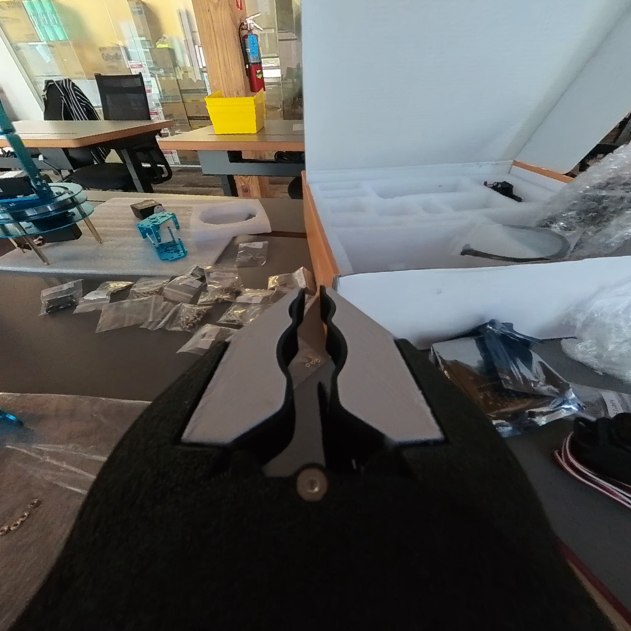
Query: When you look at this picture and think about how far things are from the camera, which would you say is nearer, the surface at (108, 411) or the surface at (216, 293)?
Result: the surface at (108, 411)
Query: Identify the one closer to the camera: the surface at (212, 43) or the surface at (154, 523).
Result: the surface at (154, 523)
Query: Does the surface at (489, 314) appear closer to the camera than the surface at (116, 18) in this picture? Answer yes or no.
Result: yes
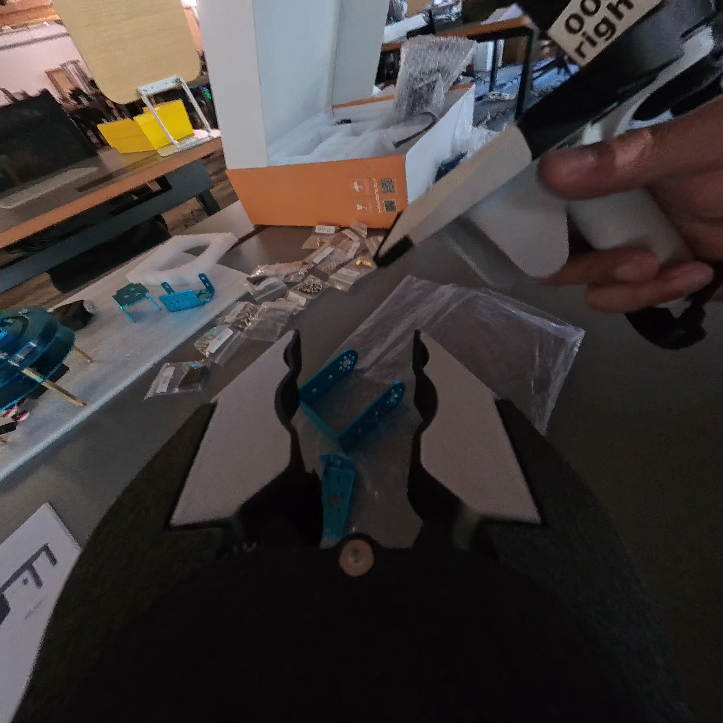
Query: When you look at this picture and think about how far things are from the camera, which would you say is nearer, the surface at (296, 510) or the surface at (361, 366)?
Result: the surface at (296, 510)
Query: Identify the one closer to the camera: the surface at (198, 3) or the surface at (171, 514).
Result: the surface at (171, 514)
Query: Does the surface at (713, 218) appear closer to the camera than the surface at (295, 520) in this picture? Answer yes or no.
Result: yes
